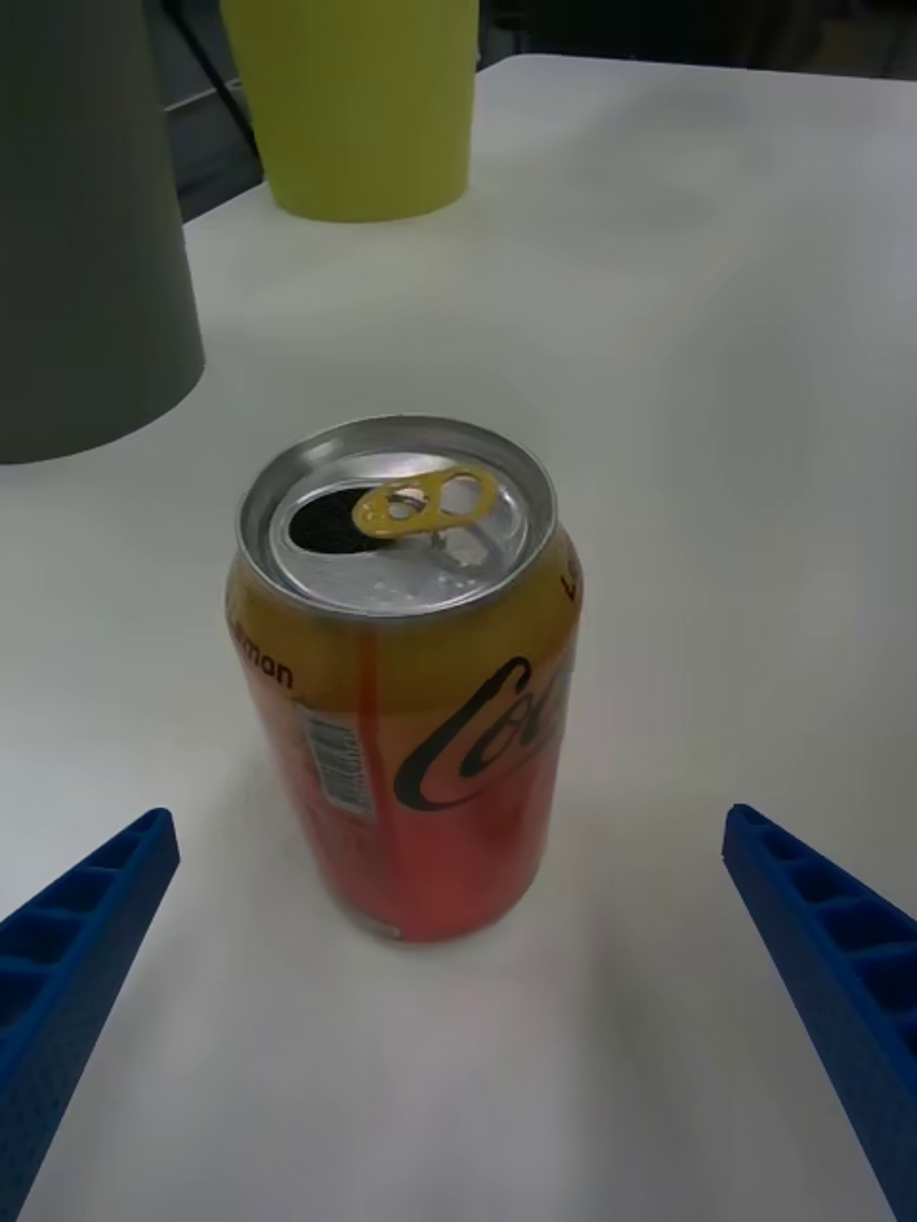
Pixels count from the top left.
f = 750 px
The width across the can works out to six centimetres.
